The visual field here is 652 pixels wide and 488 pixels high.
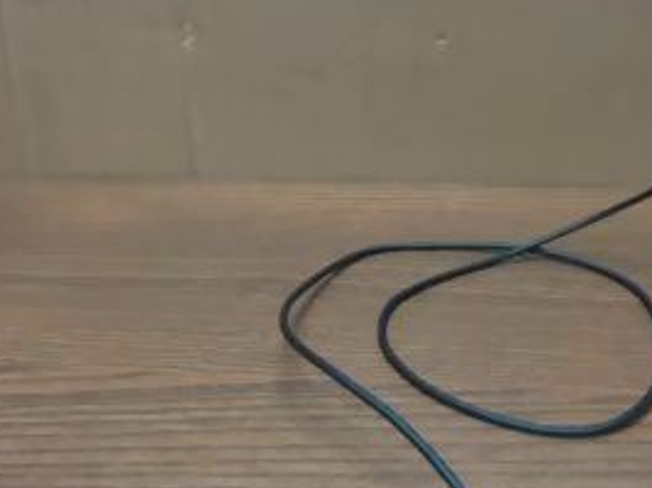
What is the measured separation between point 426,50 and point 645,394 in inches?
12.05

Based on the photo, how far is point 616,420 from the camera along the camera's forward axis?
1.227ft

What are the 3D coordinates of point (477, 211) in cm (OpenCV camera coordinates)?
(11.1, -2.5, 58.3)

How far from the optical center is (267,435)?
37.6cm

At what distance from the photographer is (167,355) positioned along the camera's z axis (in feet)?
1.430

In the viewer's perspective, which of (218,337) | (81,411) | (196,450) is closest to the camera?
(196,450)

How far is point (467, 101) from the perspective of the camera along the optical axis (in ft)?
1.976

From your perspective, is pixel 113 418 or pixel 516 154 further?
pixel 516 154

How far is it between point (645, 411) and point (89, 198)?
16.97 inches

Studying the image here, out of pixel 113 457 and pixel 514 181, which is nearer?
pixel 113 457

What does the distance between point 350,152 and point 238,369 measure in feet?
0.853

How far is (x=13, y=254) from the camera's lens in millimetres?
541

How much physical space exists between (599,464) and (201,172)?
15.92 inches

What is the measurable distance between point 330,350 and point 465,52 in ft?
0.889

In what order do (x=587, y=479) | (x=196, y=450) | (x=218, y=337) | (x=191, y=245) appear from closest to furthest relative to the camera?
(x=587, y=479) → (x=196, y=450) → (x=218, y=337) → (x=191, y=245)

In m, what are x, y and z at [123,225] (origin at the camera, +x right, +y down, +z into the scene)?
(-0.147, -0.014, 0.576)

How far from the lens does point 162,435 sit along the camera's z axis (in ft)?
1.240

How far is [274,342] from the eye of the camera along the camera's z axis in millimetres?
443

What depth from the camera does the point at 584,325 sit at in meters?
0.451

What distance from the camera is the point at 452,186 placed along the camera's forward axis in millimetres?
625

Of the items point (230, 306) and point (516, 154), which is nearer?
point (230, 306)

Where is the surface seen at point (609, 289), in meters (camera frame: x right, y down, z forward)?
(0.174, 0.027, 0.486)

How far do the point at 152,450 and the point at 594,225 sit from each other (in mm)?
348
